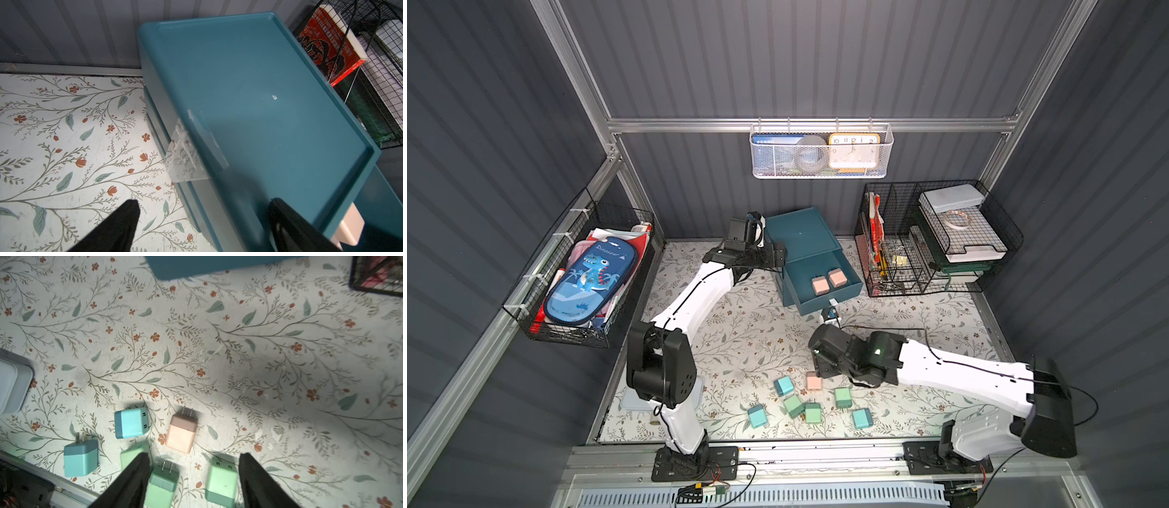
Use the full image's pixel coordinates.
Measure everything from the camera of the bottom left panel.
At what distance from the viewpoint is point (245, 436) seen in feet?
0.75

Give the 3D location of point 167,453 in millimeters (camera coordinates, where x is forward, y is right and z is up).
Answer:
(237, -50, -115)

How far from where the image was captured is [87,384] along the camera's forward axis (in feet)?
0.87

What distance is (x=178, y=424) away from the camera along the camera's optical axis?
0.21m

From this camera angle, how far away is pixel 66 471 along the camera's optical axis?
8.71 inches

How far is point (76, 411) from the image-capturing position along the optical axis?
0.26 metres

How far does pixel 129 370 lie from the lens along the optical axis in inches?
10.25

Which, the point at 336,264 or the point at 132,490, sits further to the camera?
the point at 336,264

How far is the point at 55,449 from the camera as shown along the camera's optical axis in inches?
10.07

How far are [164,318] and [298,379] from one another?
0.828 ft

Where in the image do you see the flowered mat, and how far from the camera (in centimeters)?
[262, 353], 24.1 centimeters

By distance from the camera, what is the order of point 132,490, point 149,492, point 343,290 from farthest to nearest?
point 343,290 → point 149,492 → point 132,490

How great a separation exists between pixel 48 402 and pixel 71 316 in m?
0.16

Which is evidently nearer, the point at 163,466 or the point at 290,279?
the point at 163,466

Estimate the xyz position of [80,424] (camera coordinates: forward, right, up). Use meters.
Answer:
(0.257, -0.213, -0.076)

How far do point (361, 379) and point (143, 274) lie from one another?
1.368ft

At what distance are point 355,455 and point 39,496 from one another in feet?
1.68

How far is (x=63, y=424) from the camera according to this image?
26.0 cm
